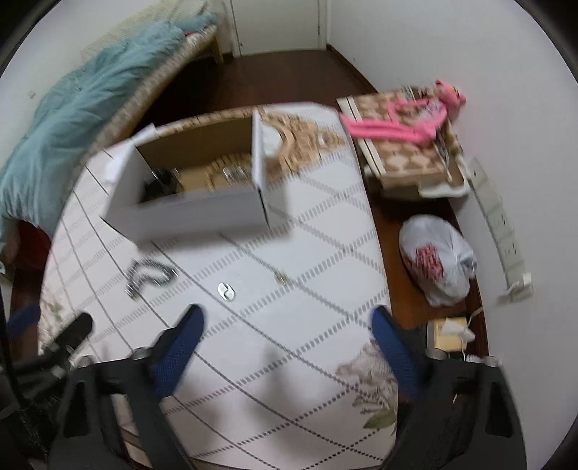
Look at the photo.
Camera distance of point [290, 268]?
220 millimeters
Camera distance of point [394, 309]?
612 millimeters
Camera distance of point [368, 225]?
234 millimeters
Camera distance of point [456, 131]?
522 millimeters
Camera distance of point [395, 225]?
726 millimeters
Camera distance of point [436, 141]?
592 millimeters
